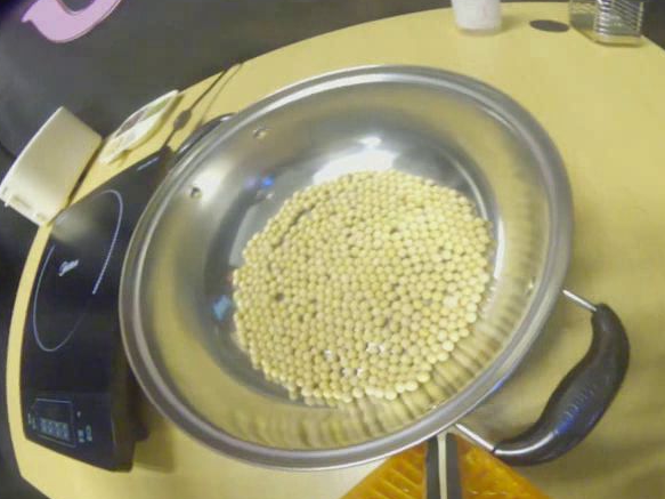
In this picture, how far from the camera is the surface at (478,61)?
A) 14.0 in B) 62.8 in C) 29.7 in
A

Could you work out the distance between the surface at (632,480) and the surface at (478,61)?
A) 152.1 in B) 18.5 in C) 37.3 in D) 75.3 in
B

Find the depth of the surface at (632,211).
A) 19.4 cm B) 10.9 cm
A

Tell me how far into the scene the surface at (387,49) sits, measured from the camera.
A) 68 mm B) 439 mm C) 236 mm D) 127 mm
B

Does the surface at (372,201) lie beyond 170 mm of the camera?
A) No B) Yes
B

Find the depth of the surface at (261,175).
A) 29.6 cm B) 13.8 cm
A

